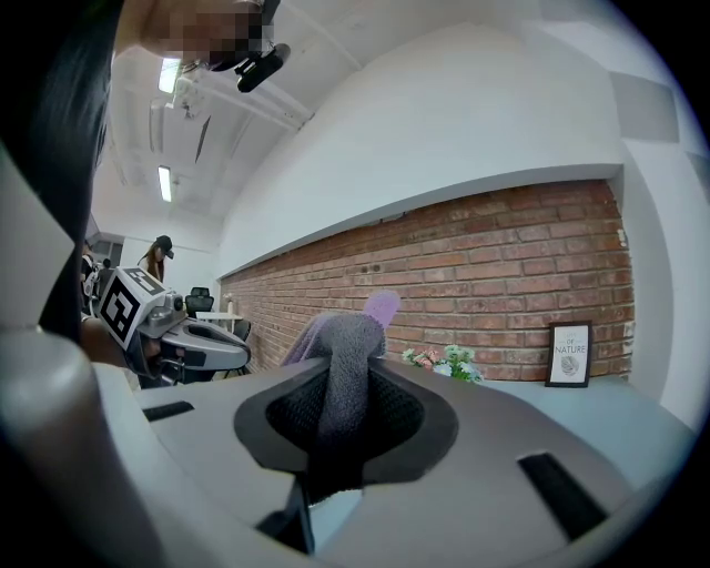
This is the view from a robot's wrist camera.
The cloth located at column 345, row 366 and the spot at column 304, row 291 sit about 112.2 centimetres from each other.
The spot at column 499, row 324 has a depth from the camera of 44.5 centimetres.
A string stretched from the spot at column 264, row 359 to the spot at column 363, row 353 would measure 188.8 centimetres.
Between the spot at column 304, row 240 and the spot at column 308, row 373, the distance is 107.1 centimetres.
